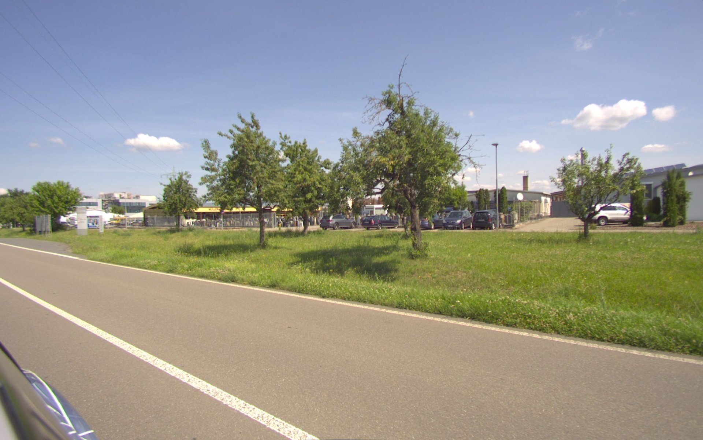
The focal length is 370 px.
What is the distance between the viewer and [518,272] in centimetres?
896

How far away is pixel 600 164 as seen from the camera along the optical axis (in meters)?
13.3

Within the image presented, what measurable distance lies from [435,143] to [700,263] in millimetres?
7166

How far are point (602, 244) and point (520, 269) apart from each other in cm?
577

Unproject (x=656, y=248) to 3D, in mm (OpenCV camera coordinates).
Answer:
(9932, 917, 11693)

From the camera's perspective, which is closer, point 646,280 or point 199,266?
point 646,280

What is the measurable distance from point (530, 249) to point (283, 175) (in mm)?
10280

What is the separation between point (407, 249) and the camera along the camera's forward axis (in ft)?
47.7

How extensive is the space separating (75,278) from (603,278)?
14000 millimetres

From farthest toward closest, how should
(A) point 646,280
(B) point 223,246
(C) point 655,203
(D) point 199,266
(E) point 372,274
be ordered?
(C) point 655,203 → (B) point 223,246 → (D) point 199,266 → (E) point 372,274 → (A) point 646,280

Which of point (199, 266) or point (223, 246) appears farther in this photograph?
point (223, 246)

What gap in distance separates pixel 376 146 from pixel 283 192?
21.7ft

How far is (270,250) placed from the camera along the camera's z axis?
1602 centimetres

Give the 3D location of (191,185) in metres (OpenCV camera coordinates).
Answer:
(-14.32, -2.99, 33.87)

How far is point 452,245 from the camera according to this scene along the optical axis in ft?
49.3

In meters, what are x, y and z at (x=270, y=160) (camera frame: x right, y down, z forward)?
(-3.37, -2.52, 16.31)

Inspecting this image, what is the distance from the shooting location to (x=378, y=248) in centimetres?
1570

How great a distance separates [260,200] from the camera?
16.4 m

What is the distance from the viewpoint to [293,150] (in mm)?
22915

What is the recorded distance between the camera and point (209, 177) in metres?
15.1

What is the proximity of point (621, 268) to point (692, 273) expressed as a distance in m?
1.66

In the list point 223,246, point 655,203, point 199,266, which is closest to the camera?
point 199,266
